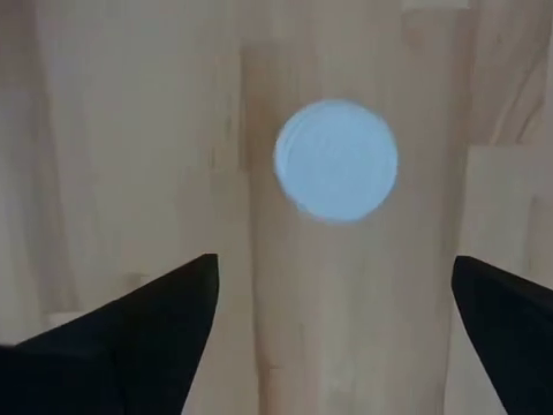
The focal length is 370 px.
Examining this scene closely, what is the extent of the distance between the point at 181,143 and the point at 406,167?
5.44 inches

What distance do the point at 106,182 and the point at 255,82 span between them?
10.7 centimetres

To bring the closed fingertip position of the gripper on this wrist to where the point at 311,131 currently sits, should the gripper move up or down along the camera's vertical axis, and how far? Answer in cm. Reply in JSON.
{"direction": "up", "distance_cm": 4.7}

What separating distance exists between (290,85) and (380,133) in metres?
0.10

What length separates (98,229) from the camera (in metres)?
0.24

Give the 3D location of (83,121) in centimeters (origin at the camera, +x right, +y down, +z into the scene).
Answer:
(-11.1, -5.0, 22.6)

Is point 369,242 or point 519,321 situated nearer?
point 519,321

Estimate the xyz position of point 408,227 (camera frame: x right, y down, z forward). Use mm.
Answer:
(87, 13, 237)

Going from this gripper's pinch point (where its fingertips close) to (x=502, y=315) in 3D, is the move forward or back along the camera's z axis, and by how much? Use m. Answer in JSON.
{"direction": "back", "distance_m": 0.027}

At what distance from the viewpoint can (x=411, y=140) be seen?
8.86 inches

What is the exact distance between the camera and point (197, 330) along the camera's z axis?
3.58 inches

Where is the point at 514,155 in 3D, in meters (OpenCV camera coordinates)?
(0.153, -0.034, 0.226)

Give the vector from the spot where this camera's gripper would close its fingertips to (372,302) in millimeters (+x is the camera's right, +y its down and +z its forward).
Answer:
(46, 45, 141)

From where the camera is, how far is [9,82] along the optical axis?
0.728 ft

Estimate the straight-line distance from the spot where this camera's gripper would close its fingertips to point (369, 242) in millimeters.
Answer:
138

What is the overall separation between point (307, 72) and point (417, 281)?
6.05 inches

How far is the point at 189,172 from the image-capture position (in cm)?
23.1

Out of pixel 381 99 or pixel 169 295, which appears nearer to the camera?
pixel 169 295

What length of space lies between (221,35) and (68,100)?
95 millimetres

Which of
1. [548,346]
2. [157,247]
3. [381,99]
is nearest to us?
[548,346]

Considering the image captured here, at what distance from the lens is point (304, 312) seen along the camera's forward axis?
0.25m

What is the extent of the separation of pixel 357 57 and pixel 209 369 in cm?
22.5

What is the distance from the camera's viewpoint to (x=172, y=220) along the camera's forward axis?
23.8cm

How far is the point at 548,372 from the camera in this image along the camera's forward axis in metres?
0.07

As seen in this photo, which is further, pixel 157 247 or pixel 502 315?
pixel 157 247

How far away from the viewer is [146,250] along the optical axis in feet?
0.79

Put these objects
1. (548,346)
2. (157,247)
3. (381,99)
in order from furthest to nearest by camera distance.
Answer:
(157,247), (381,99), (548,346)
